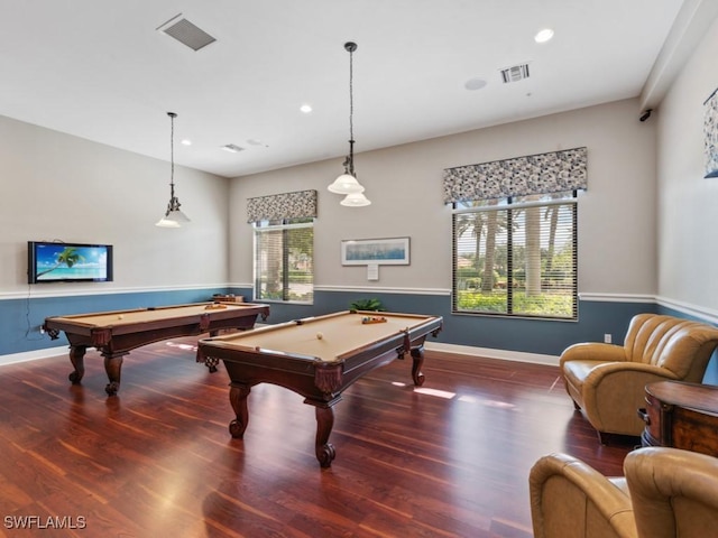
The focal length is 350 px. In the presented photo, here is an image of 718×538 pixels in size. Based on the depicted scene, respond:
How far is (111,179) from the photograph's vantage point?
594 cm

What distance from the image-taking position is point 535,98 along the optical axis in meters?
4.34

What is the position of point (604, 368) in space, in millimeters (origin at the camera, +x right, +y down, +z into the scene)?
(1814, 735, 2625)

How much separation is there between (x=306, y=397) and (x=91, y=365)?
3952mm

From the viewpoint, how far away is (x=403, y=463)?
236 centimetres

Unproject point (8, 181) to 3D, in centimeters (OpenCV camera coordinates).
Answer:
(-476, -120, 482)

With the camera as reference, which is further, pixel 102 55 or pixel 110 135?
pixel 110 135

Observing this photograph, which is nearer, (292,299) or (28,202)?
(28,202)

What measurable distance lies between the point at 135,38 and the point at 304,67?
5.00 feet

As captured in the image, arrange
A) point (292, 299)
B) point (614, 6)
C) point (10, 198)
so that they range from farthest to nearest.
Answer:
point (292, 299) → point (10, 198) → point (614, 6)

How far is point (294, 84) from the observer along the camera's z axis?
399cm

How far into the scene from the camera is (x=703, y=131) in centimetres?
274

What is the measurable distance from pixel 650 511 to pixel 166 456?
2.70 metres

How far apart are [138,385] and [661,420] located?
4.52 metres

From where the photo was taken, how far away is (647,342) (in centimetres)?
291

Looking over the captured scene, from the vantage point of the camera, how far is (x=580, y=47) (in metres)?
3.33

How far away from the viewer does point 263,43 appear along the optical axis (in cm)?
326

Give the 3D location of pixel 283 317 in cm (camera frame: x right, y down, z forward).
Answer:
(-153, 99, 716)

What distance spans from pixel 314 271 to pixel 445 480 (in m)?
5.01

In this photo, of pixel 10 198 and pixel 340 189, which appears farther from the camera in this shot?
pixel 10 198

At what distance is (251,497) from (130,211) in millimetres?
5842

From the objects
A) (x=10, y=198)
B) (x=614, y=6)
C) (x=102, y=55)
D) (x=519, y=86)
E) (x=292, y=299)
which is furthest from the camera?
(x=292, y=299)

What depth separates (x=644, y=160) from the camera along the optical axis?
427cm
